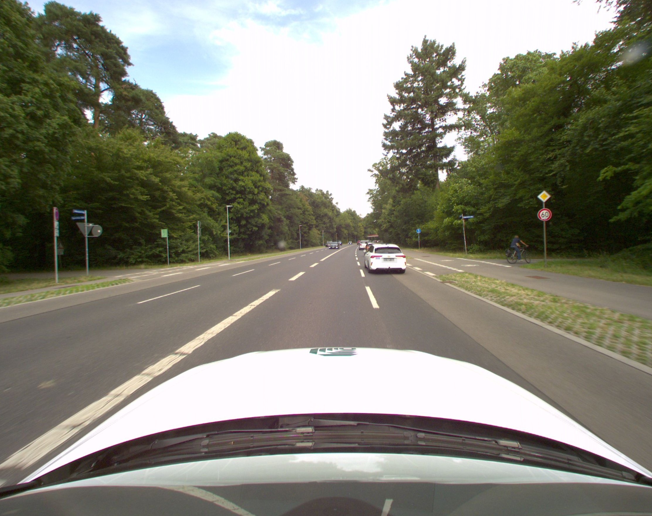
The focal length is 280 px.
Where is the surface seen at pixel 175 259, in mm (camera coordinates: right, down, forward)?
(-12591, 84, 24058)

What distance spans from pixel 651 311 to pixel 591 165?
22807 mm

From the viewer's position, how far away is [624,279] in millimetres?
9286

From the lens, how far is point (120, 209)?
2343 cm

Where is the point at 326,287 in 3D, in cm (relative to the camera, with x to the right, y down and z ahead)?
(1, 97, 970)

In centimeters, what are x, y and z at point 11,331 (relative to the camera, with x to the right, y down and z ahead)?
(-554, 126, 518)

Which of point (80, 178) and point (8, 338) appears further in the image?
point (80, 178)

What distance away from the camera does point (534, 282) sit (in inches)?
384

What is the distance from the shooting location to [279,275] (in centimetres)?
1333

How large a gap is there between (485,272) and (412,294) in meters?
6.63

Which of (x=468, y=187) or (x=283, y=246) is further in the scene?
(x=283, y=246)

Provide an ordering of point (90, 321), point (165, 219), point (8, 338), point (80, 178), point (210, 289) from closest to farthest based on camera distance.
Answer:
point (8, 338), point (90, 321), point (210, 289), point (80, 178), point (165, 219)

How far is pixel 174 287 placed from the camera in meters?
10.1

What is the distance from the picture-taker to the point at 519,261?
687 inches

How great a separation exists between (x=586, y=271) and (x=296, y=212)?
2243 inches

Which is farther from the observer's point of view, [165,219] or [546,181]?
[165,219]

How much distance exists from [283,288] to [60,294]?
22.5ft

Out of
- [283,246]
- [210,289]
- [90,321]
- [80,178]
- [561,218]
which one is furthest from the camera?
[283,246]

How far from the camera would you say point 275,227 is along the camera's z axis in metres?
52.2

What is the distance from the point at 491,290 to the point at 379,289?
130 inches

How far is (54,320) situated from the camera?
234 inches

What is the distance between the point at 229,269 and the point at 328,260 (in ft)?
29.9

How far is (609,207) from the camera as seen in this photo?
837 inches
